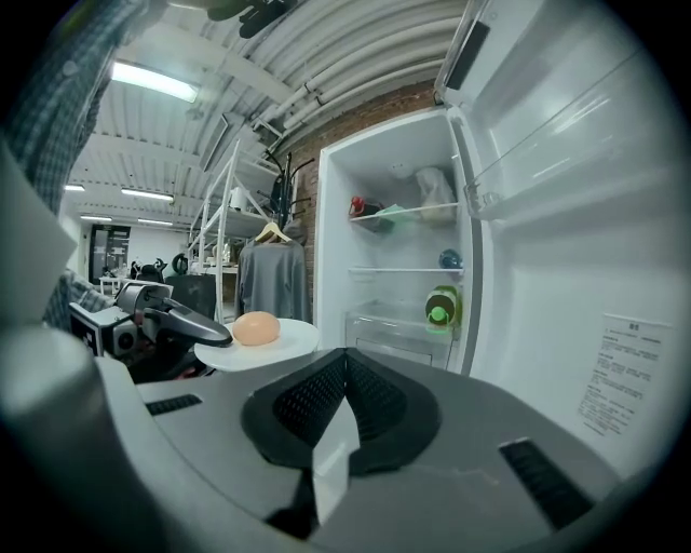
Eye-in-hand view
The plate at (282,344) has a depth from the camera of 182 mm.
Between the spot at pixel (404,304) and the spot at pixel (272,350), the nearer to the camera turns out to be the spot at pixel (272,350).
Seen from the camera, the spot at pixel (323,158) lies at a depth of 540 mm.
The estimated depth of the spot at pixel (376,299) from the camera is 871 mm.
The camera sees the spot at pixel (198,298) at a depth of 898 mm.
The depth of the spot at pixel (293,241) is 802 mm.
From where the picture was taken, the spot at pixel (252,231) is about 1563 mm away.
